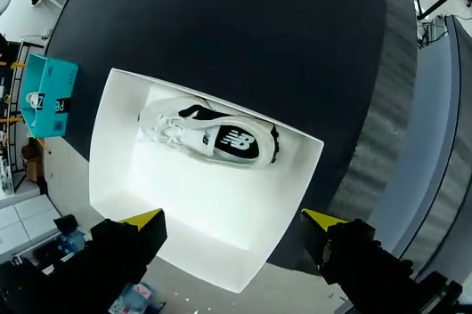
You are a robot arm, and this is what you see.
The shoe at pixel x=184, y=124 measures 8.7 centimeters across.
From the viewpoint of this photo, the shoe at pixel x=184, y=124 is 31.1 centimeters away.
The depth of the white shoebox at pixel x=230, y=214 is 39.9 centimeters.
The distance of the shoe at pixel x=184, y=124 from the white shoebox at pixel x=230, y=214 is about 22.6 centimeters.
